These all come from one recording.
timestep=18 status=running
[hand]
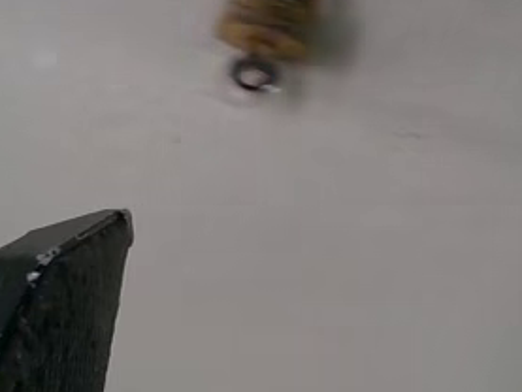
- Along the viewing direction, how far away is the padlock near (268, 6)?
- The camera is 193 millimeters from the padlock near (268, 6).
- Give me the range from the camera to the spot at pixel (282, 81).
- 192 millimeters or so.
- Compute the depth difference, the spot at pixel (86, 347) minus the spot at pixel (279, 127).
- Estimated -101 millimeters.
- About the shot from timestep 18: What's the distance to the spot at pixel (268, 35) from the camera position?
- Close to 191 millimeters.
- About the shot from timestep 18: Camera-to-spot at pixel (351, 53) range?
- Maybe 197 millimeters.
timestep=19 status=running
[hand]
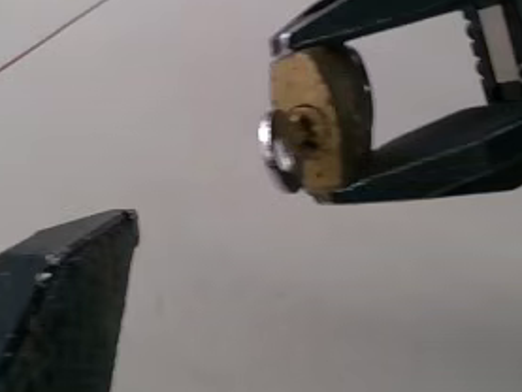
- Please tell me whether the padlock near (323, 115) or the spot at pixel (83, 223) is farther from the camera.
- I think the padlock near (323, 115).
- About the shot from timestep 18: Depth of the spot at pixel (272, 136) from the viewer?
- About 182 millimeters.
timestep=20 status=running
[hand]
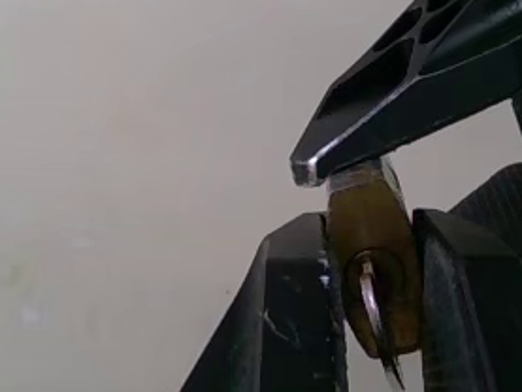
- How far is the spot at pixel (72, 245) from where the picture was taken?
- About 235 millimeters from the camera.
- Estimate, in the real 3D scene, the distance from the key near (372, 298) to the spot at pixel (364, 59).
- Just about 39 millimeters.
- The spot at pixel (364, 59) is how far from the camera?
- About 110 millimeters.
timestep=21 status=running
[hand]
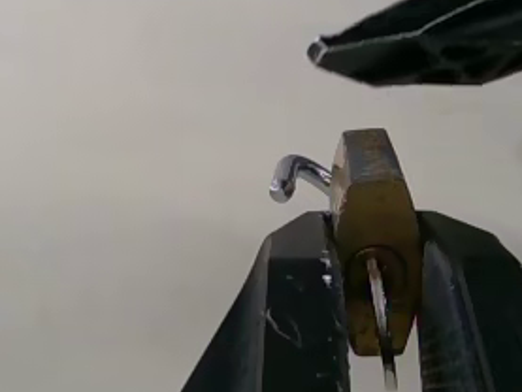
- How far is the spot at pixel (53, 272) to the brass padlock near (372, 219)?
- About 175 millimeters, straight-line.
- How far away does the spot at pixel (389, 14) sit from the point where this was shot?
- Its depth is about 122 millimeters.
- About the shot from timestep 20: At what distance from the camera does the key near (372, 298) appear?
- Roughly 89 millimeters.
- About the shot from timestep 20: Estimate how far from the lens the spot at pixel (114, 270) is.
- The depth is 233 millimeters.
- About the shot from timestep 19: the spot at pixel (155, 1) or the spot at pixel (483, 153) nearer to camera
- I'd say the spot at pixel (483, 153).
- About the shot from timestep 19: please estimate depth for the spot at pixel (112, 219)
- Looks like 95 millimeters.
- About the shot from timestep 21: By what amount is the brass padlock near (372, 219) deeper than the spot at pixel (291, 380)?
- 27 millimeters more distance.
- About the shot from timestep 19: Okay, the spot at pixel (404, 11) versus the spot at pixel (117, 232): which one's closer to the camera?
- It looks like the spot at pixel (117, 232) is nearer.
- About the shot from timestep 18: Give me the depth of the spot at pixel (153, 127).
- Estimated at 181 millimeters.
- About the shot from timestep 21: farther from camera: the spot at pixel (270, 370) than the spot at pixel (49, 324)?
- No
